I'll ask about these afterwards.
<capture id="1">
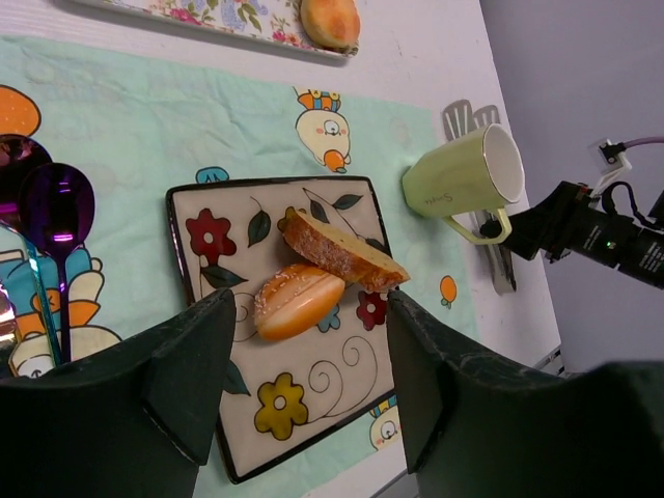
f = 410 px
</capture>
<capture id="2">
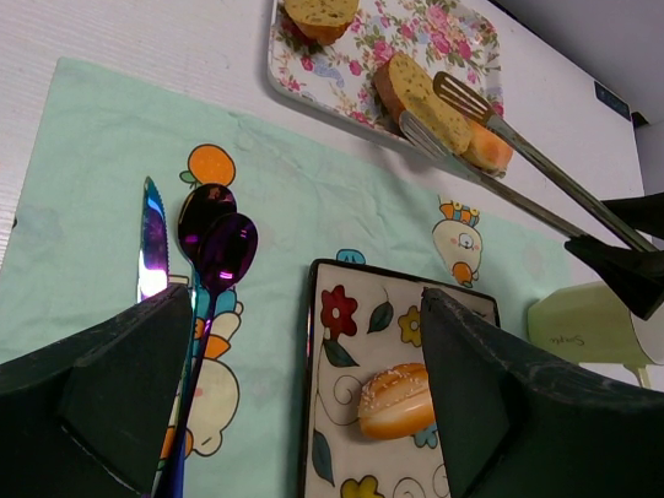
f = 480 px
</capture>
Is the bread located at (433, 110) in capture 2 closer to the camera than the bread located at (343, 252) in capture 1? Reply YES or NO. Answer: NO
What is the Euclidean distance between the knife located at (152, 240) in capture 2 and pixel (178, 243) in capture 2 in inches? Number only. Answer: 0.7
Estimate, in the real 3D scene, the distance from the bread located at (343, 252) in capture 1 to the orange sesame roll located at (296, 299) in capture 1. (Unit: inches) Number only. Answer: 1.9
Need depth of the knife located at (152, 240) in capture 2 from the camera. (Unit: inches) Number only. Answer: 12.2
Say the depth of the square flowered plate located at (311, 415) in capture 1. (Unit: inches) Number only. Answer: 12.9
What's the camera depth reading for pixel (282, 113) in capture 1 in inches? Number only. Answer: 14.9
